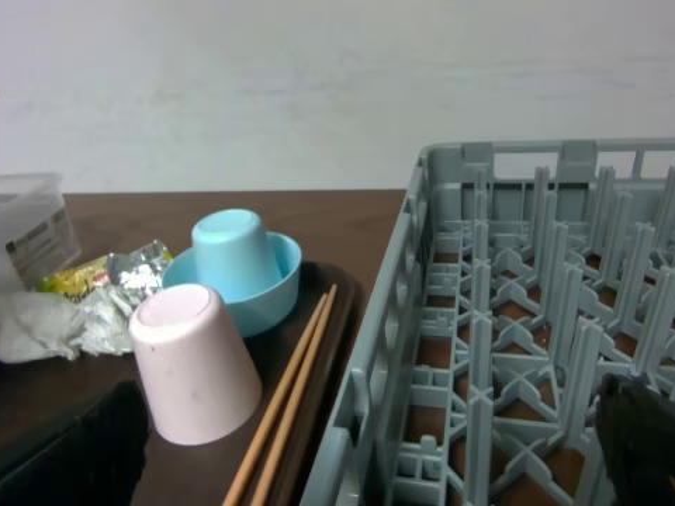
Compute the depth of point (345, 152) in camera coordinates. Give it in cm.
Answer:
60.7 cm
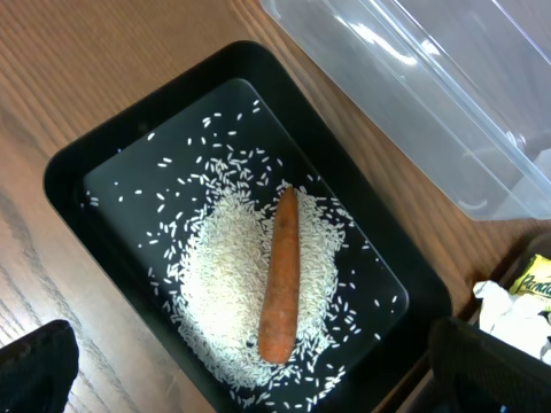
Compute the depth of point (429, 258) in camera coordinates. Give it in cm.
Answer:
34.3 cm
